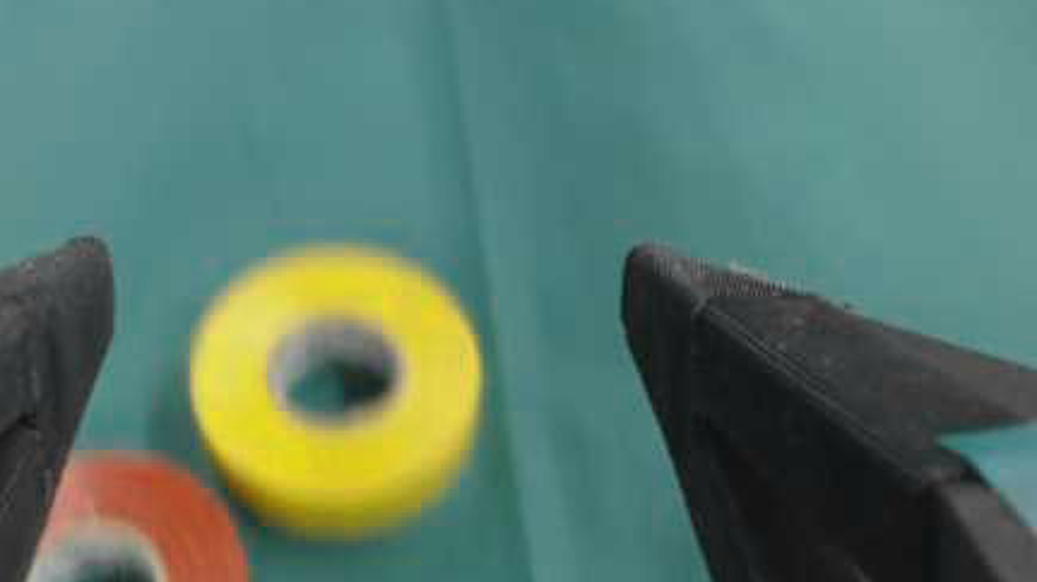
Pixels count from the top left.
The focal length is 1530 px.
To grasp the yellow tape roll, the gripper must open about 7.3 centimeters.
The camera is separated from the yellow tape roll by 37.6 centimeters.
